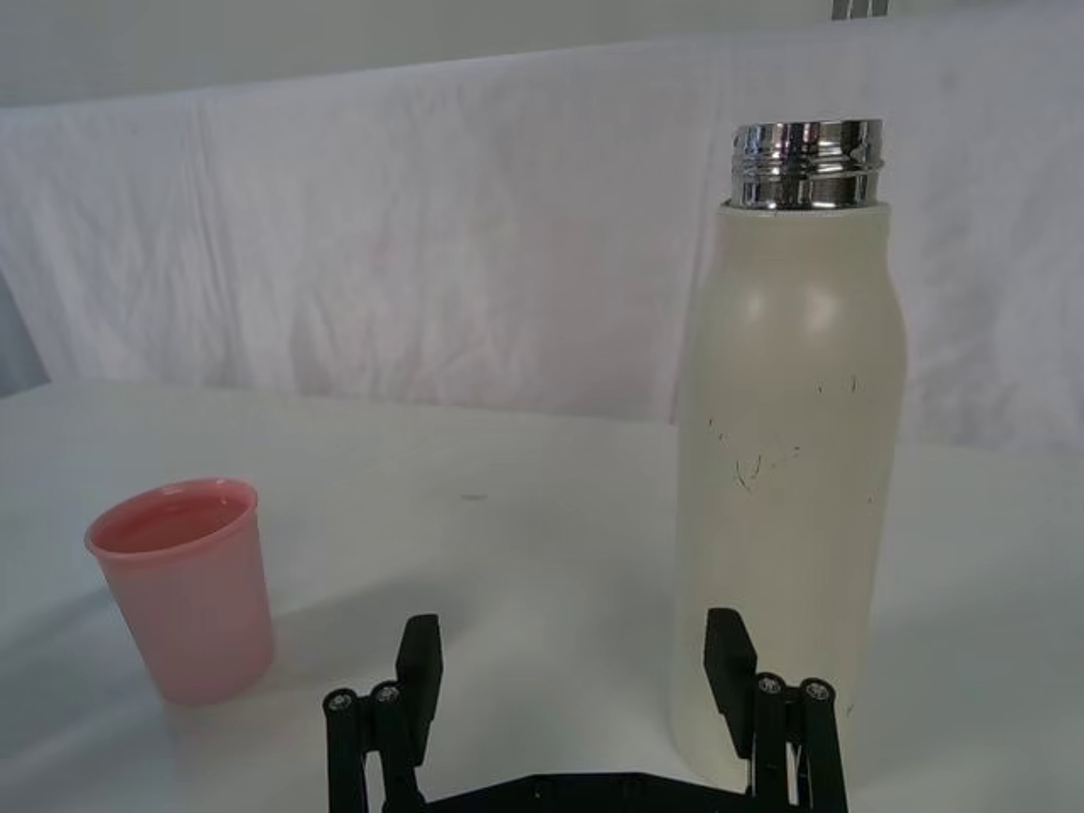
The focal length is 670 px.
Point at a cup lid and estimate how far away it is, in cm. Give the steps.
Position in the image: (810, 166)
Edge pixels: (732, 164), (881, 164)
Span in the image = 881 - 732 = 149 px
Real span ~ 4.1 cm
Distance = focal length * real span / span in the image = 670 * 4.1 / 149 = 18.4 cm
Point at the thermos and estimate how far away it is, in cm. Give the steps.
Position in the image: (785, 442)
Edge pixels: (679, 435), (891, 467)
Span in the image = sqrt((891 - 679)**2 + (467 - 435)**2) = 214 px
Real span ~ 6.8 cm
Distance = focal length * real span / span in the image = 670 * 6.8 / 214 = 21.3 cm
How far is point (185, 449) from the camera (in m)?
0.571
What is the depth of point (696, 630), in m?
0.241
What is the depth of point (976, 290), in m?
0.516
